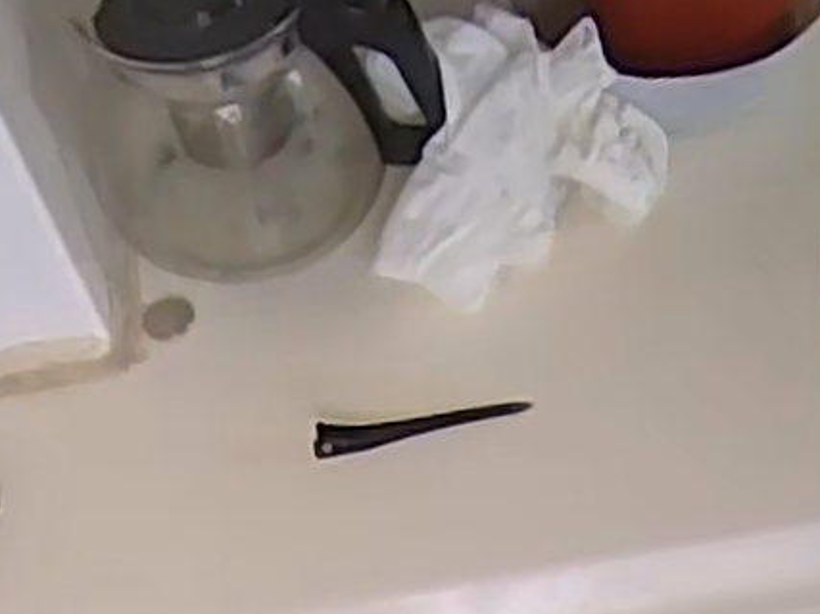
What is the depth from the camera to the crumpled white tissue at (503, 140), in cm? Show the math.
Opposite edges: (478, 7), (478, 308)
Actual size parallel to the image plane ~ 12.9 cm
Size in pixels = 308 - 7 = 301 px
Focal length ~ 1400 px
Distance from the camera = focal length * actual size / size in pixels = 1400 * 12.9 / 301 = 60.0 cm
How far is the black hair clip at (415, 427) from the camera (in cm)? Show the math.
Opposite edges: (313, 432), (529, 409)
Actual size parallel to the image plane ~ 8.6 cm
Size in pixels = sqrt((529 - 313)**2 + (432 - 409)**2) = 217 px
Distance from the camera = focal length * actual size / size in pixels = 1400 * 8.6 / 217 = 55.5 cm
